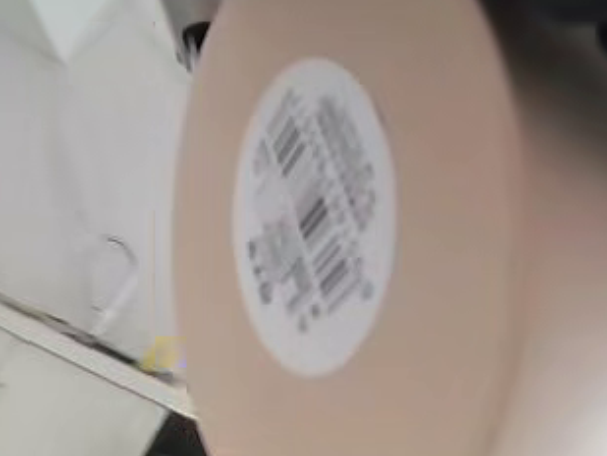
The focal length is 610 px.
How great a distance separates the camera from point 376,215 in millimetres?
73

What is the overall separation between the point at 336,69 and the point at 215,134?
0.103 ft

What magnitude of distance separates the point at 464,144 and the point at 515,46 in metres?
0.011

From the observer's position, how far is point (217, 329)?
0.103 meters

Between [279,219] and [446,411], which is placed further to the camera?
[279,219]

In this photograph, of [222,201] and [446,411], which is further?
[222,201]

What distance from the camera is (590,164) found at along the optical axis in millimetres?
60

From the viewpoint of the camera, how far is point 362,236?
75mm

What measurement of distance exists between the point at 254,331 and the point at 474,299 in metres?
0.042

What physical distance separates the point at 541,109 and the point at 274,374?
5.3 centimetres

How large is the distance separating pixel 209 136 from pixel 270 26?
0.023 meters

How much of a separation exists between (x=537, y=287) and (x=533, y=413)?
0.013 meters

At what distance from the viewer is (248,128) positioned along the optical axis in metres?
0.094

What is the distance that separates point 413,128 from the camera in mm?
68

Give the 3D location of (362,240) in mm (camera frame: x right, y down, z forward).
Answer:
(7, 2, 75)

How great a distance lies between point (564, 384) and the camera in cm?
6.0

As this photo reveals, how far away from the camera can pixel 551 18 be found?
5.7cm

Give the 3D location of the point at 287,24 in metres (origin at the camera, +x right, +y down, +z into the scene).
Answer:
(-0.002, -0.028, 0.085)

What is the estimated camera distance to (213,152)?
10.3 centimetres

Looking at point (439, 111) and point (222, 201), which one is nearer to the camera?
point (439, 111)

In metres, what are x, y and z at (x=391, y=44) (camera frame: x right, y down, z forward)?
(0.010, -0.021, 0.069)
